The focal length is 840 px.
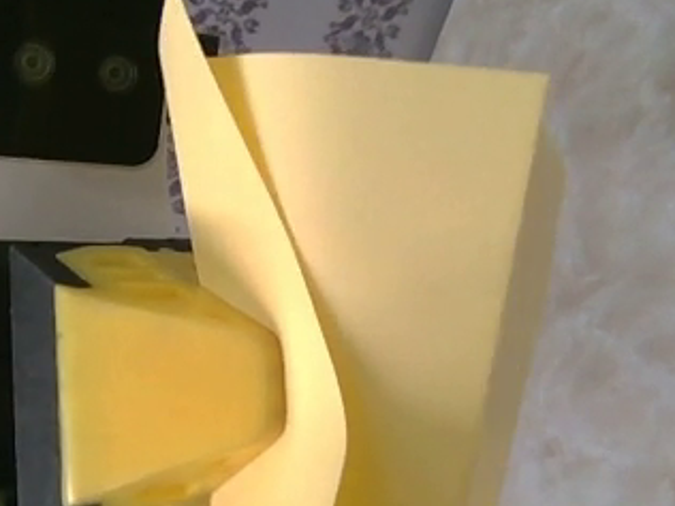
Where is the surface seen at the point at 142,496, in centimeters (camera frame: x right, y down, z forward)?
(-2.5, 3.1, 10.5)

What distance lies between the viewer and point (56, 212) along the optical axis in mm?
173

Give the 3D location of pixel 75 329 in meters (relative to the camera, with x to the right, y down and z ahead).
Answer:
(-0.033, 0.010, 0.104)

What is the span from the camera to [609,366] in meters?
0.463

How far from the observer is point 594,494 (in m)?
0.436

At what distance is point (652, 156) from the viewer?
1.634 ft

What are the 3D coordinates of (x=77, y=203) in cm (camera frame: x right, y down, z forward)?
(-5.4, -1.0, 17.5)

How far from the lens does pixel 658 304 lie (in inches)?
17.73

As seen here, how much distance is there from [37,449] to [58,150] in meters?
0.075

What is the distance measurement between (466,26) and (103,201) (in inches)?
25.55

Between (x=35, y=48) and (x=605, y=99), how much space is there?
461mm

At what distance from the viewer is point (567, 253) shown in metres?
0.531

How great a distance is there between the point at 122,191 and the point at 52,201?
0.048 feet

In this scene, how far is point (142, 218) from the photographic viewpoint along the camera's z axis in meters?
0.182

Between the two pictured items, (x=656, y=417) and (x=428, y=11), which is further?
(x=428, y=11)

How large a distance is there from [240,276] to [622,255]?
41.6 centimetres

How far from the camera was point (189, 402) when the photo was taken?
0.103 meters

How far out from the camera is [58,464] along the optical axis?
0.339 feet

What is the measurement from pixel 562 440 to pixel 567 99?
0.815ft
